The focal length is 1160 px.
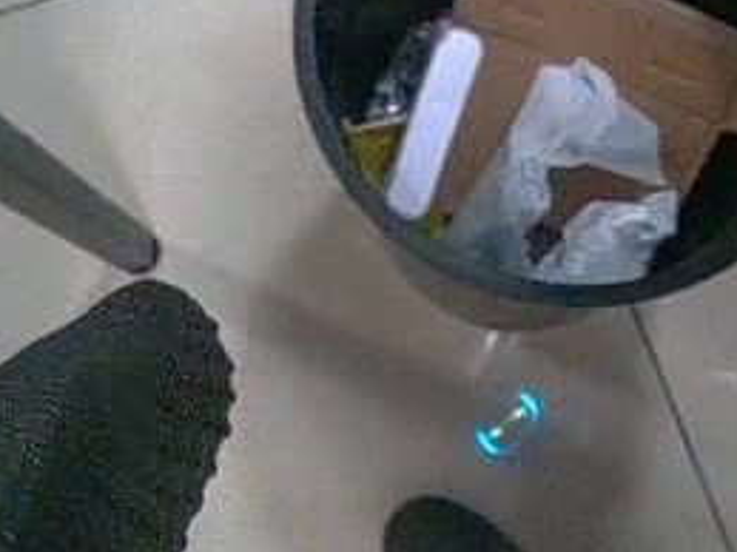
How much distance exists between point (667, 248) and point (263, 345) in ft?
0.83

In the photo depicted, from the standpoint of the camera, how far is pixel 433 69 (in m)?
0.54

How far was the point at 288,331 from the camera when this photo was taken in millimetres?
721

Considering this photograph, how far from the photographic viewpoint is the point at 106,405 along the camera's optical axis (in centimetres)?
8.2

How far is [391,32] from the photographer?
63.8cm

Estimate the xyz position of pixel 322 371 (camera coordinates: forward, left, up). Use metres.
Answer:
(0.716, 0.026, -0.058)

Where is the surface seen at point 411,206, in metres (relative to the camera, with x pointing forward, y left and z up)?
(0.562, -0.022, 0.034)

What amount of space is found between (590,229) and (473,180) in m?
0.07

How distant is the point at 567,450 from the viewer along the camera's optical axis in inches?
27.69

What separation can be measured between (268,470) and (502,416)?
0.473ft

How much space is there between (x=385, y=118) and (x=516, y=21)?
3.72 inches

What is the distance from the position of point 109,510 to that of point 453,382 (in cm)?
63.6

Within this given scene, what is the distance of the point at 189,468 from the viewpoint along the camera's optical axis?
98mm

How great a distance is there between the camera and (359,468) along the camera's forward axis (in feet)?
2.31

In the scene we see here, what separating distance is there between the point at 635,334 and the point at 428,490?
6.34 inches

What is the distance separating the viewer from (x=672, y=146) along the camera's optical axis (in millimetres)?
600

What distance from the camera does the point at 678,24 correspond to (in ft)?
1.91

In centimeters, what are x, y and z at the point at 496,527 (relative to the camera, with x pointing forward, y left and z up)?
(69.9, -7.8, -15.2)

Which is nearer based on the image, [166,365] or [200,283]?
[166,365]
